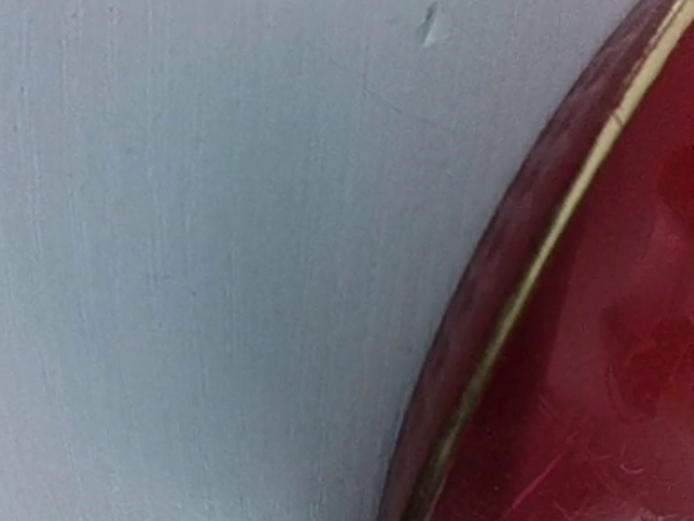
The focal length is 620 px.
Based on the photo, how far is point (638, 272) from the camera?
8.5 centimetres

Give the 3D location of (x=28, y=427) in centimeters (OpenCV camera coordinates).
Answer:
(-4.4, 2.3, 7.5)

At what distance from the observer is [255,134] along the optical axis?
0.070m

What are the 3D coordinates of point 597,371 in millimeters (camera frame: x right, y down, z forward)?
(38, 17, 88)

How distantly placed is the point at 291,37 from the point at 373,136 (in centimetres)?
1.5

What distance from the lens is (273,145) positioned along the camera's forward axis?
0.071m

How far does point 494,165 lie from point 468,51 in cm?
1.5

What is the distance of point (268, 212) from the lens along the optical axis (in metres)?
0.073

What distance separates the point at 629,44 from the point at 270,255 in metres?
0.055

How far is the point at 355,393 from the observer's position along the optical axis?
0.083 m

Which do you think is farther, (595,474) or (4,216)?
(595,474)

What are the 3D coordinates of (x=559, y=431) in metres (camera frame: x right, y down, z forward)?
(0.033, 0.027, 0.090)

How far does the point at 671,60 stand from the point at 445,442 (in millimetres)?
63

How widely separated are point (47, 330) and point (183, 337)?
18 mm

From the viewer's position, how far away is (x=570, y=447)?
91 millimetres

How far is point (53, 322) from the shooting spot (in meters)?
0.072

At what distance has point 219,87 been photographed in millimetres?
68

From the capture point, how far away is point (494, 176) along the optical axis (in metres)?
0.077

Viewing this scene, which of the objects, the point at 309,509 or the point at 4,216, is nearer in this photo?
the point at 4,216

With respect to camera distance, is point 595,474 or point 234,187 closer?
point 234,187

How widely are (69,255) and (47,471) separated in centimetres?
3.3
